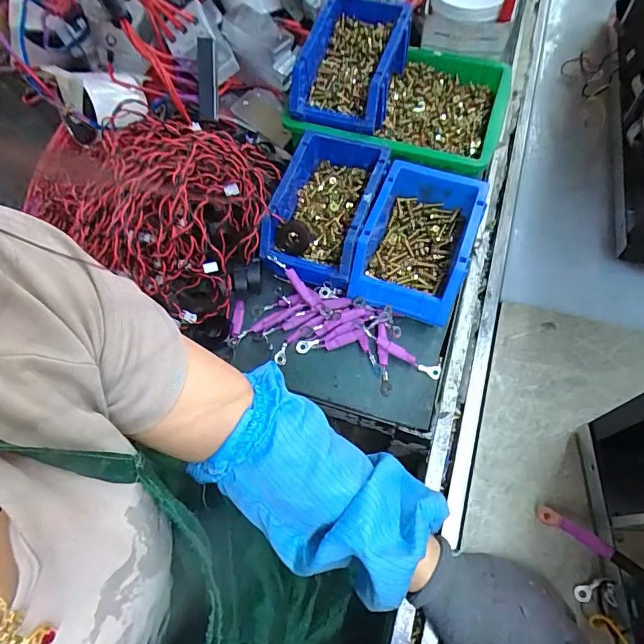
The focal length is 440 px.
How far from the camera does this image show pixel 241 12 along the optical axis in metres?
0.615

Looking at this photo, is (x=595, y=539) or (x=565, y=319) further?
(x=565, y=319)

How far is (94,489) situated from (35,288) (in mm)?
107

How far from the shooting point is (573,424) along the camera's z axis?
0.427 m

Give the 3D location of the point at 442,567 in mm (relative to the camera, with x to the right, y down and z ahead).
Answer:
(96, 196, 339)

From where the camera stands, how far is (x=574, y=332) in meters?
0.476

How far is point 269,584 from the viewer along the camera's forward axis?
1.370 ft

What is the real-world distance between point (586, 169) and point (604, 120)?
9.2 cm

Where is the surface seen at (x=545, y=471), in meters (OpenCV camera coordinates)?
(0.216, 0.145, 0.411)

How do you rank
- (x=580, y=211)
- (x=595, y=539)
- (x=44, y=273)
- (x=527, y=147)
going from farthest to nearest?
(x=527, y=147) > (x=580, y=211) > (x=595, y=539) > (x=44, y=273)

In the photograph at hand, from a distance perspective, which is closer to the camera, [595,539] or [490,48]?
[595,539]

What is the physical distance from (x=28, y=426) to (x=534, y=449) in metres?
0.414

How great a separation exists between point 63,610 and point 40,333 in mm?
132

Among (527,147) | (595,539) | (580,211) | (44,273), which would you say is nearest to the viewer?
(44,273)

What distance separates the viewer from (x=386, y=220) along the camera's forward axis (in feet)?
1.654

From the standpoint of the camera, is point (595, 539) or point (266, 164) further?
point (266, 164)

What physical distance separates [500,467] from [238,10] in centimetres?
66.9

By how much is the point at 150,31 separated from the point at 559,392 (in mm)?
612

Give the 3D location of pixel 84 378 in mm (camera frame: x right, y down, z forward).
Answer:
(-122, 30, 230)

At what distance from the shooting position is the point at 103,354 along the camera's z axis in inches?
9.56

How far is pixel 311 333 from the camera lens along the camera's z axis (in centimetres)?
46.1

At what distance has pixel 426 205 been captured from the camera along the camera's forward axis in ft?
1.641

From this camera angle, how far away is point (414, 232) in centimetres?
49.7
